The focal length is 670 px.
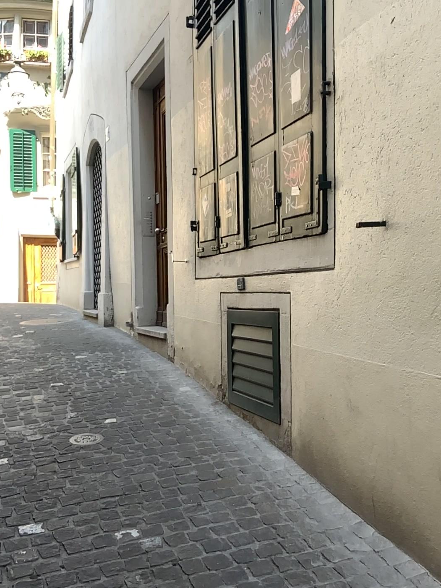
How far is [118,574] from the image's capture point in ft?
8.07

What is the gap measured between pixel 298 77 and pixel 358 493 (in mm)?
1998

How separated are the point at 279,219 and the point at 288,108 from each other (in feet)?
1.88

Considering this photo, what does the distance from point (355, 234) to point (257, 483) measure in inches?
50.3

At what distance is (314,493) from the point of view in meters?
3.10

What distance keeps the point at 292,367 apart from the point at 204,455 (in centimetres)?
67

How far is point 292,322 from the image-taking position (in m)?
3.51

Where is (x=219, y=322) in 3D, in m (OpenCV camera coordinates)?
(0.00, 0.20, 4.61)

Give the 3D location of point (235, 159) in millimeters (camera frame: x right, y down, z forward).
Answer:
(94, -842, 4209)

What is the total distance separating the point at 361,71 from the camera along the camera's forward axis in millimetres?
2740

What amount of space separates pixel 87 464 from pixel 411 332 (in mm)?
1876

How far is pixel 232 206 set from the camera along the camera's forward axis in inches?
168

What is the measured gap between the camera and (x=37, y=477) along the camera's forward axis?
335cm

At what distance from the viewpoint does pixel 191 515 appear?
291 centimetres

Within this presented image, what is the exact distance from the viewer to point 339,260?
2986 millimetres

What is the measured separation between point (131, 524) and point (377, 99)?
2.00 m

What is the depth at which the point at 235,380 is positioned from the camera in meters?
4.30

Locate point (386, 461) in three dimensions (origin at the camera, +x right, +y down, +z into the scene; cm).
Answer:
(66, 67, 268)
